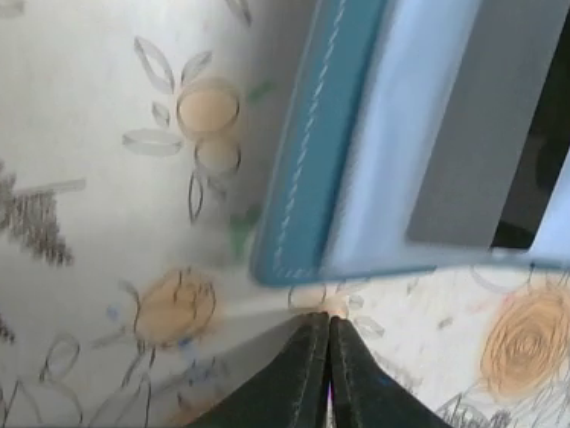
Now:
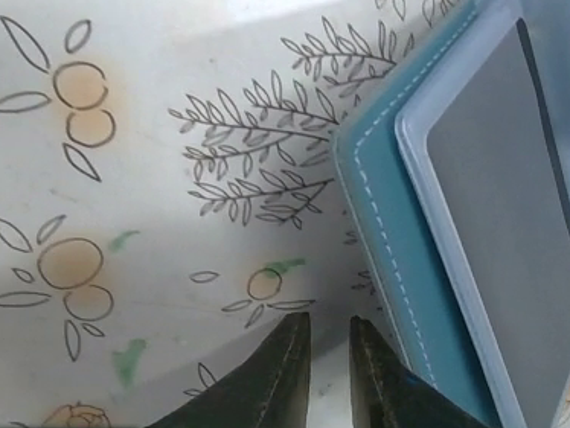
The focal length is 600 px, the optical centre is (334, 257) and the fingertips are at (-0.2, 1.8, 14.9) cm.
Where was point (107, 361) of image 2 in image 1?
[224, 226]
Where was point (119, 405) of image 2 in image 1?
[227, 279]
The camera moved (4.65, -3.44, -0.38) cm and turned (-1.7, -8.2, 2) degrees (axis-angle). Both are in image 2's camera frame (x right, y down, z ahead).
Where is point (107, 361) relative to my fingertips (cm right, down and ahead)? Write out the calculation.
In image 1: (224, 226)
Lens distortion: small
Without the rotation = (224, 226) rotated by (1.7, 8.2, -2) degrees = (310, 211)
Shift in x = 310 − 107 = 203 px
Pixels from centre = 310 − 334 = -24 px
Depth = (focal length × move right − pixels from centre × move ahead) ÷ shift = (600 × 4.65 − (-24) × (-0.38)) ÷ 203 = (2790 − 9.12) ÷ 203 = 2780.88 ÷ 203 = 13.7 cm
Right of the camera = (x − centre x) × depth ÷ focal length = (107 − 334) × 13.7 ÷ 600 = -5.2 cm
Down from the camera = (y − centre y) × depth ÷ focal length = (361 − 257) × 13.7 ÷ 600 = 2.4 cm
From the fingertips = (right, down, depth) − fingertips = (-5.2, 2.4, 13.7) − (-0.2, 1.8, 14.9) = (-5.0, 0.6, -1.2) cm
Between the fingers? no
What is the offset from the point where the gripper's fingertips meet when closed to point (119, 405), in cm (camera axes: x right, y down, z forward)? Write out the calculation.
In image 1: (227, 279)
Lens distortion: small
Without the rotation = (227, 279) rotated by (1.7, 8.2, -2) degrees = (315, 263)
Shift in x = 315 − 119 = 196 px
Pixels from centre = 315 − 334 = -19 px
Depth = (focal length × move right − pixels from centre × move ahead) ÷ shift = (600 × 4.65 − (-19) × (-0.38)) ÷ 196 = (2790 − 7.22) ÷ 196 = 2782.78 ÷ 196 = 14.2 cm
Right of the camera = (x − centre x) × depth ÷ focal length = (119 − 334) × 14.2 ÷ 600 = -5.1 cm
Down from the camera = (y − centre y) × depth ÷ focal length = (405 − 257) × 14.2 ÷ 600 = 3.5 cm
From the fingertips = (right, down, depth) − fingertips = (-5.1, 3.5, 14.2) − (-0.2, 1.8, 14.9) = (-4.9, 1.7, -0.7) cm
Between the fingers? maybe
